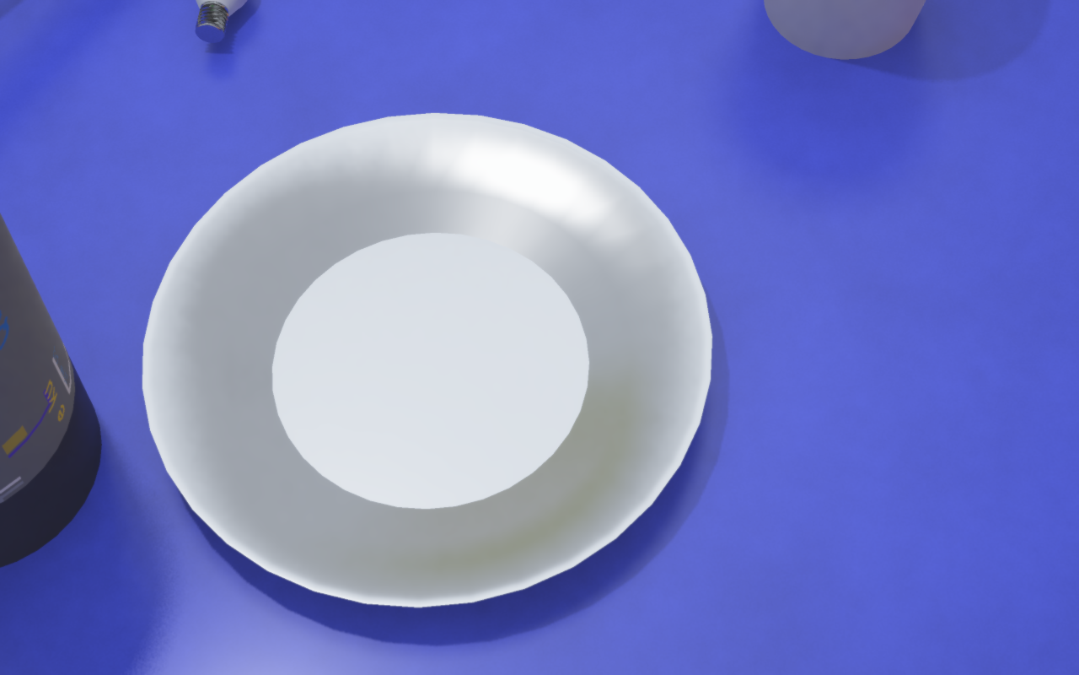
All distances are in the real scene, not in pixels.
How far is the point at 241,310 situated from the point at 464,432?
9.4cm

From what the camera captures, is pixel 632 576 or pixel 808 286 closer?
pixel 632 576

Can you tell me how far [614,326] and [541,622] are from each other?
0.113 m

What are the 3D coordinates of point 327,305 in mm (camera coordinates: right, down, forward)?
(-78, -12, 664)

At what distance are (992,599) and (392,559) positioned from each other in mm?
200

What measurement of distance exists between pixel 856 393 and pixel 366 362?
175mm

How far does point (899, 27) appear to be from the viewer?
0.711 metres

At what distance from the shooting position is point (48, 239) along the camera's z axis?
0.686m

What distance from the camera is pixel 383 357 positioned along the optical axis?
653 millimetres

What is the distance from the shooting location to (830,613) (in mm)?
604

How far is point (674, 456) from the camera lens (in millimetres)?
611

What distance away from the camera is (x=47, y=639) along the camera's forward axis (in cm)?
60.4

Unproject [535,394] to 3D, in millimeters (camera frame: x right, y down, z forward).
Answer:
(-1, 20, 644)

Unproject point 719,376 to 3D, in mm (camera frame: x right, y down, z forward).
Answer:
(65, 14, 651)

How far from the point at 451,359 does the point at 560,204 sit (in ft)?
0.240

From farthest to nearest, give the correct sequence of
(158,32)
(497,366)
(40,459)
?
(158,32) > (497,366) > (40,459)

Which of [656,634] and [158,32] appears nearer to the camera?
[656,634]

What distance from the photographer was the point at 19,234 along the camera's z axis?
2.256 ft

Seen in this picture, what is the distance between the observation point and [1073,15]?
0.732 metres

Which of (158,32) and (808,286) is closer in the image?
(808,286)

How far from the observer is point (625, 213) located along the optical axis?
0.665 metres

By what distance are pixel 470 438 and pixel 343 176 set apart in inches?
4.58

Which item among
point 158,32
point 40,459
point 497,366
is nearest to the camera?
point 40,459
